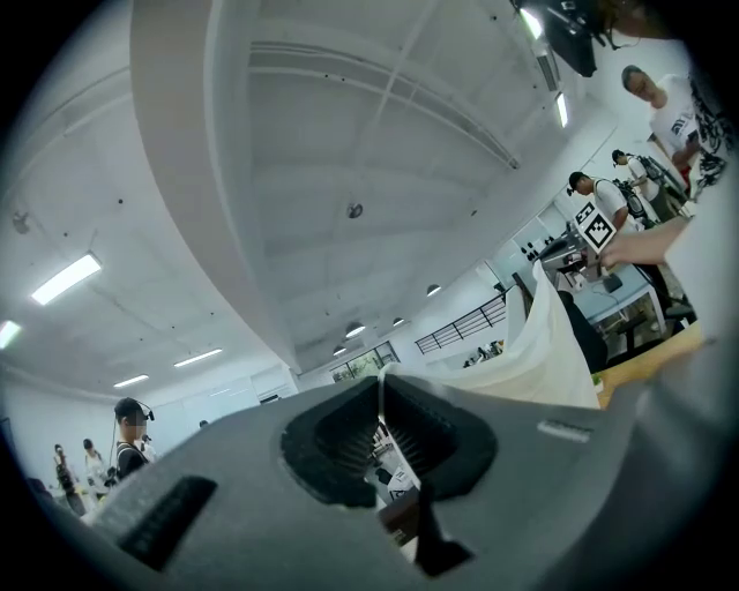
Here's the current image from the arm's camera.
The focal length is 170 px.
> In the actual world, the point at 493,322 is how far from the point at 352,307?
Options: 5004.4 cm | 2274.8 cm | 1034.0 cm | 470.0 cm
470.0 cm
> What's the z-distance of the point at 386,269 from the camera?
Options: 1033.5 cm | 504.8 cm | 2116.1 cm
504.8 cm
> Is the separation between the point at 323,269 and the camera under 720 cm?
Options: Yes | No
Yes
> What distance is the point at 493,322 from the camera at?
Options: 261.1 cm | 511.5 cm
511.5 cm
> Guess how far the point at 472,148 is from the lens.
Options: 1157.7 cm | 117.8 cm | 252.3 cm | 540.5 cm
252.3 cm
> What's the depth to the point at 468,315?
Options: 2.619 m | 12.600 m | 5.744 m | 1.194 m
5.744 m
